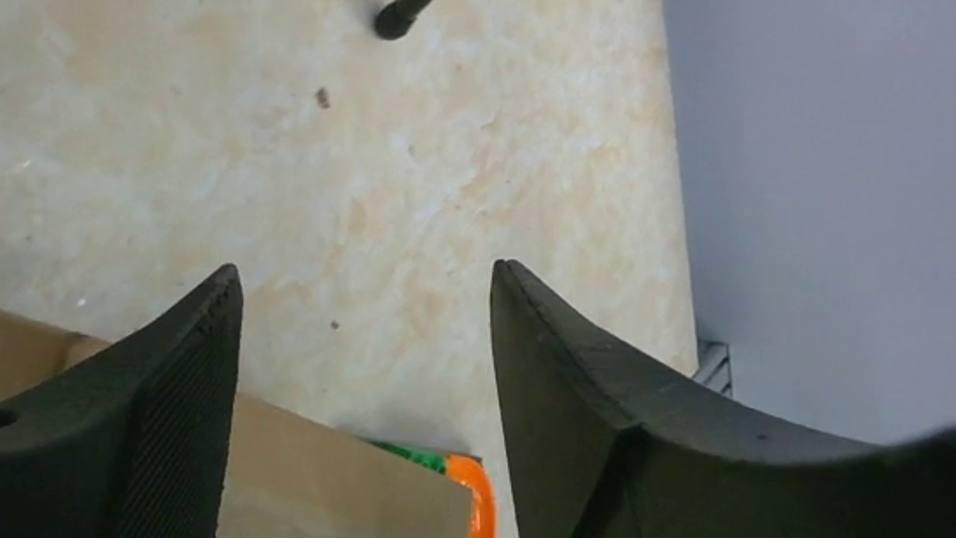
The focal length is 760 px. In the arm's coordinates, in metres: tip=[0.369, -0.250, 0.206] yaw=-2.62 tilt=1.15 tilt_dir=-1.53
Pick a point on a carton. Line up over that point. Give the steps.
Carton: at (317, 496)
Spot straight below the gripper: (9, 259)
Error right in the picture ≈ 0.051 m
Error up in the picture ≈ -0.071 m
Picture right, in the arm's axes = (cos(yaw), sin(yaw)) = (cos(-2.62), sin(-2.62)) = (-0.867, -0.498)
Picture up, in the arm's axes = (-sin(yaw), cos(yaw)) = (0.498, -0.867)
Move = error right × picture right + error up × picture up = 0.051 × (-0.867, -0.498) + (-0.071) × (0.498, -0.867) = (-0.080, 0.036) m
Target = tip + move = (0.369, -0.250) + (-0.080, 0.036) = (0.289, -0.214) m
Length of the move = √((-0.080)² + 0.036²) = 0.088 m
Already lined up (within 0.02 m)? 0.088 ≥ 0.02, so no
